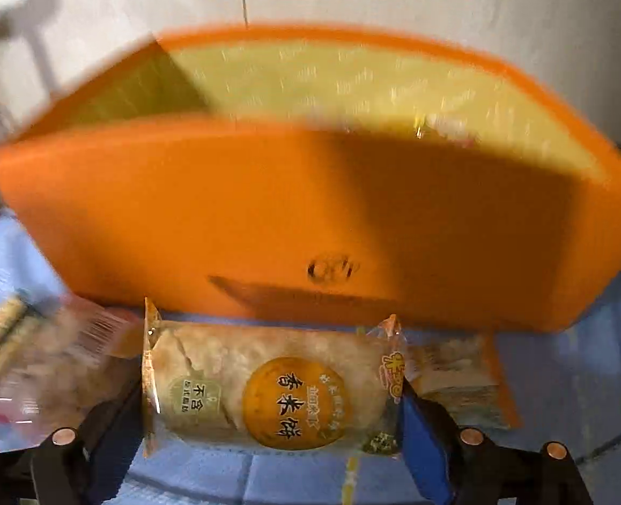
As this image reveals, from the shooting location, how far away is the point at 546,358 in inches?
6.30

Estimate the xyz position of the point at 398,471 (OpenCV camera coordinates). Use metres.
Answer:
(0.043, 0.097, 0.123)

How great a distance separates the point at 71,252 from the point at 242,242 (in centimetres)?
10.0

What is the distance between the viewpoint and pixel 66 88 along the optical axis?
323 millimetres

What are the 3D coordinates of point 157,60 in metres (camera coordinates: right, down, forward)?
(-0.135, -0.184, 0.250)

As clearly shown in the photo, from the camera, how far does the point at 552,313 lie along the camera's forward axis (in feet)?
0.54

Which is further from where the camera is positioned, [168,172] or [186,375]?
[168,172]

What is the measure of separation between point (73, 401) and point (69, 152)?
0.12 metres

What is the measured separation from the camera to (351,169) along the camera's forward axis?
108 millimetres

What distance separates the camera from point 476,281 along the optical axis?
0.15 meters

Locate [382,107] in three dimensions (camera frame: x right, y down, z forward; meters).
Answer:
(0.072, -0.139, 0.294)

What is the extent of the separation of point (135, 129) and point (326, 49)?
8.89 inches

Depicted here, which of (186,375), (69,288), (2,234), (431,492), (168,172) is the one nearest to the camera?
(431,492)

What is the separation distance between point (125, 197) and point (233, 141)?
0.05 meters

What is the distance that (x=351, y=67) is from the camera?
26.9cm

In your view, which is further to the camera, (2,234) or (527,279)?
(2,234)

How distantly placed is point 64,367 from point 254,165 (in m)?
0.13

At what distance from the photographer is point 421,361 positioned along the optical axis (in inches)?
5.96

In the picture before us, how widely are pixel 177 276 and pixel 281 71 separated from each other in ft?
0.72

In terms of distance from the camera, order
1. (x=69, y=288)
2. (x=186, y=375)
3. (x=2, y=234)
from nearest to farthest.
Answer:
(x=186, y=375), (x=69, y=288), (x=2, y=234)

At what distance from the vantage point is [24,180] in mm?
108

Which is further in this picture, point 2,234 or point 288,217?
point 2,234

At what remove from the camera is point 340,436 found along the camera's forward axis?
0.08 metres
